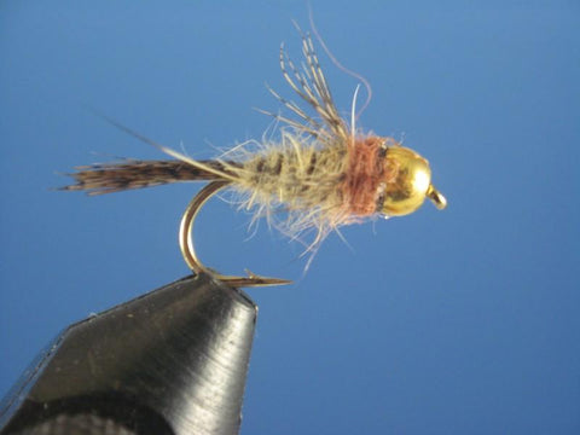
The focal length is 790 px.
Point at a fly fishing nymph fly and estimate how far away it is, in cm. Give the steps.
Position in the image: (288, 172)
Opposite edges: (67, 186), (425, 161)
Size in the image = sqrt((425 - 67)^2 + (186 - 161)^2) = 359 px
Actual size ≈ 1.6 cm
Depth = focal length * actual size / size in the image = 790 * 1.6 / 359 = 3.5 cm
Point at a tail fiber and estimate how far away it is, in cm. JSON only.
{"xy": [137, 175], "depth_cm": 3.4}
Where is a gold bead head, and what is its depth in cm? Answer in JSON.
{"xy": [407, 183], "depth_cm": 3.5}
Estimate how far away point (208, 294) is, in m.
0.032
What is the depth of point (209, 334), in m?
0.031
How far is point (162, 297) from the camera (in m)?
0.032
